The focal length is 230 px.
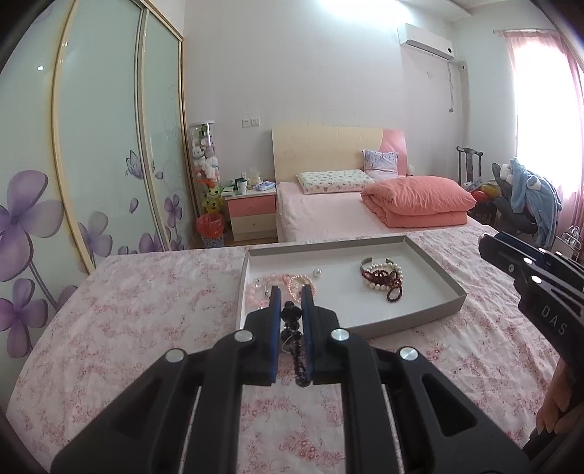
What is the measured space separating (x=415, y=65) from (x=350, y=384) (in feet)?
10.299

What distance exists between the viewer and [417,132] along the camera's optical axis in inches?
85.82

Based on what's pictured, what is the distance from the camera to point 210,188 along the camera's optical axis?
2052 mm

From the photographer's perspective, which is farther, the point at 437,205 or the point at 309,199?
the point at 309,199

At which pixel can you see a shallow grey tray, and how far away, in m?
[444,281], 0.305 m

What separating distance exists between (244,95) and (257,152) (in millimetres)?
623

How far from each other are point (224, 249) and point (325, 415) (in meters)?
0.400

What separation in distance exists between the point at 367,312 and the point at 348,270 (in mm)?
105

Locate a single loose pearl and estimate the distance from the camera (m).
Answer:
(317, 272), 0.376 m

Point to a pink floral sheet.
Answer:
[146,310]

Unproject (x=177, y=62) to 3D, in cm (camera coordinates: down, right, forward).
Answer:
(-175.5, -113.7, 150.2)

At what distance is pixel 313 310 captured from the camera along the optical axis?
94 millimetres

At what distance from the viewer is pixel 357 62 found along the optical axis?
5.868ft

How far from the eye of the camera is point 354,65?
5.920ft

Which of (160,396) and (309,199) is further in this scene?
(309,199)

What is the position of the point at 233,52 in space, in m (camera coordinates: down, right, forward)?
(-1.876, -0.584, 1.628)

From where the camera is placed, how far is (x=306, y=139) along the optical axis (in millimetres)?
2070

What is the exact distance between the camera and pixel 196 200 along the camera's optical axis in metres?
2.250

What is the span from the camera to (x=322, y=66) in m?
1.796

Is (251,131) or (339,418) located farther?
(251,131)
